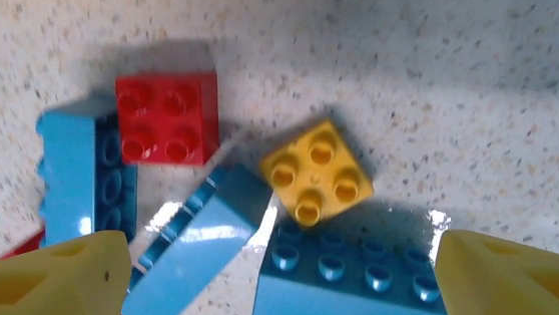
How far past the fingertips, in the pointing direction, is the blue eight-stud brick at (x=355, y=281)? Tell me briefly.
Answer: 0.025 m in the pointing direction.
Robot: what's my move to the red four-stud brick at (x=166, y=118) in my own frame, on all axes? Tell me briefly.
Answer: 0.039 m to the left, 0.008 m up and 0.051 m forward.
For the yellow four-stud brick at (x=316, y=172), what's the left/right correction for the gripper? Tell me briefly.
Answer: About 0.013 m to the right.
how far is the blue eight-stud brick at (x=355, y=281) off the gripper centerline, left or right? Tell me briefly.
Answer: Best guess: 0.026 m to the right.
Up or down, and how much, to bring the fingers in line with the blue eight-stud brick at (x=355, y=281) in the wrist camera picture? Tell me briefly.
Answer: Target offset 0.042 m down.
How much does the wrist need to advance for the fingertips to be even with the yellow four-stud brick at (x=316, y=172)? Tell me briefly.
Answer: About 0.050 m, forward only.
